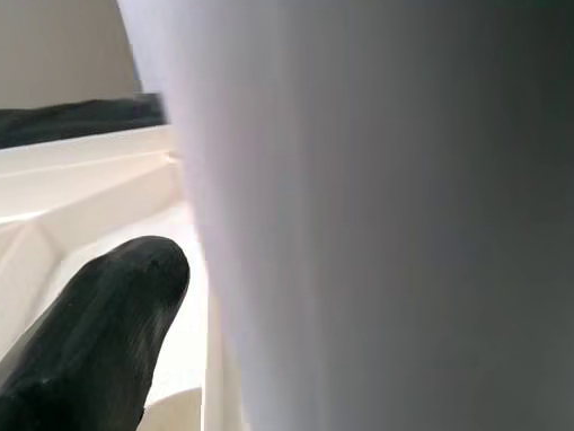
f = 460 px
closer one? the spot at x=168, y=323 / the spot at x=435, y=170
The spot at x=435, y=170

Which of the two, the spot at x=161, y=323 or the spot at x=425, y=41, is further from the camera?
The spot at x=161, y=323

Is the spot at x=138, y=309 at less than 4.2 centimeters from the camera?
No

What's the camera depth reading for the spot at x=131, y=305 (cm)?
6.4 centimeters

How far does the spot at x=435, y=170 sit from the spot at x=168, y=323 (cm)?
5.7 centimeters

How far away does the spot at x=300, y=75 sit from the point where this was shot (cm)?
6.9 centimeters

